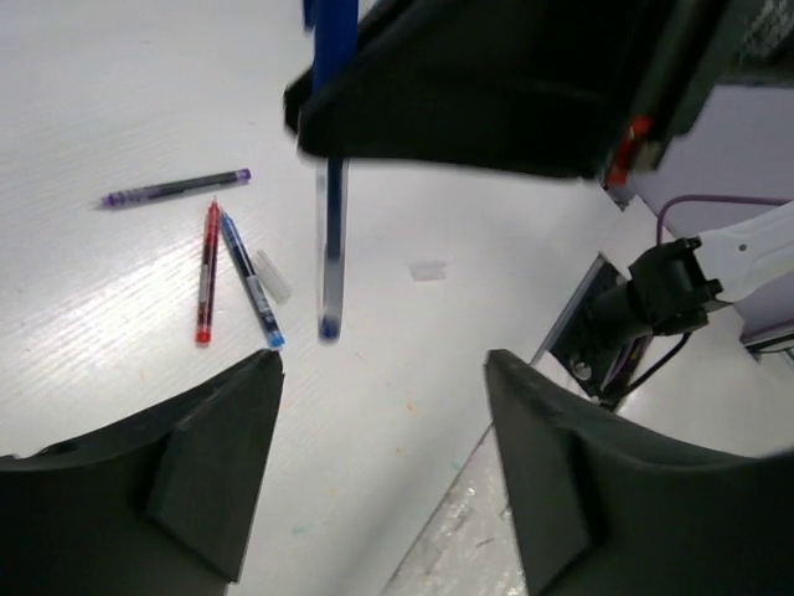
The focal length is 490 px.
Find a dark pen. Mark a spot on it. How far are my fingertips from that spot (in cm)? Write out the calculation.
Where the fingertips would meet: at (381, 358), depth ~ 14.9 cm
Dark pen: at (174, 190), depth ~ 37.0 cm
Forward = object depth - fingertip depth = 37.0 - 14.9 = 22.1 cm
Right of the fingertips ~ -16.8 cm
Down from the fingertips ~ -10.4 cm
Total distance = sqrt(forward**2 + right**2 + down**2) = sqrt(22.1**2 + (-16.8)**2 + (-10.4)**2) = 29.6 cm
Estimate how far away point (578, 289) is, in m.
0.59
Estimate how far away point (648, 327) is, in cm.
51.3
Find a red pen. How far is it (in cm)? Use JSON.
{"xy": [205, 273], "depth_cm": 35.6}
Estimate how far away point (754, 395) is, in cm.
71.4
